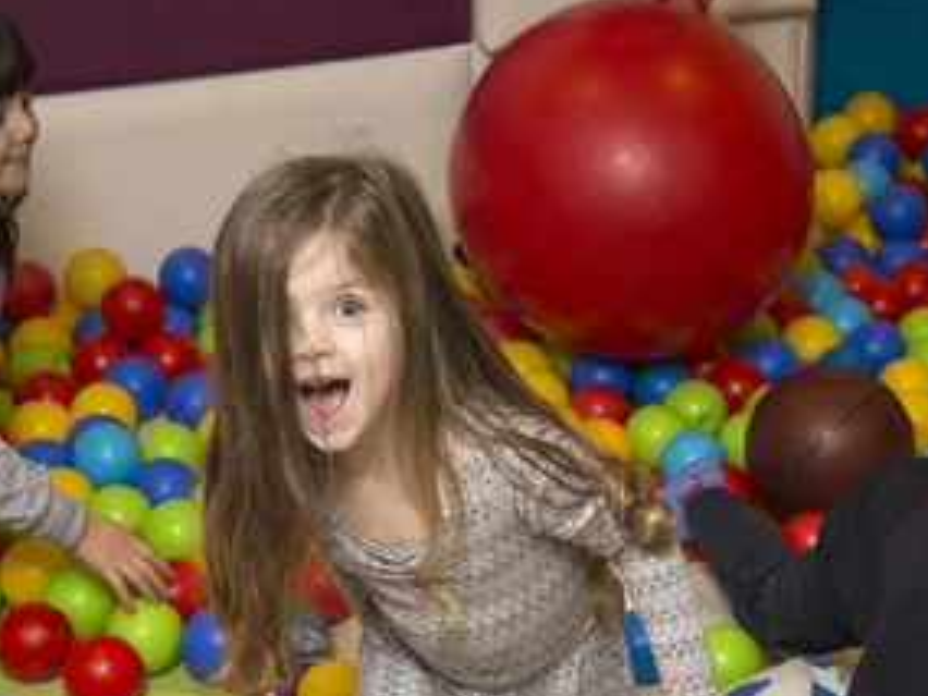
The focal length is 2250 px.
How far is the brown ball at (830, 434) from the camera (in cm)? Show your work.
Edge pixels: (755, 500), (901, 402)
Real size ≈ 18.9 cm
Apparent size = √((901 - 755)² + (500 - 402)²) = 176 px
Distance = focal length · real size / apparent size = 2250 · 18.9 / 176 = 241.6 cm
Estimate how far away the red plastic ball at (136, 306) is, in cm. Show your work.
Edge pixels: (132, 276), (132, 347)
Real size ≈ 8.9 cm
Apparent size = 347 - 276 = 71 px
Distance = focal length · real size / apparent size = 2250 · 8.9 / 71 = 282.0 cm
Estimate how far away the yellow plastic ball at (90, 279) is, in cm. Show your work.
Edge pixels: (114, 252), (71, 304)
Real size ≈ 8.6 cm
Apparent size = √((114 - 71)² + (304 - 252)²) = 67 px
Distance = focal length · real size / apparent size = 2250 · 8.6 / 67 = 288.8 cm
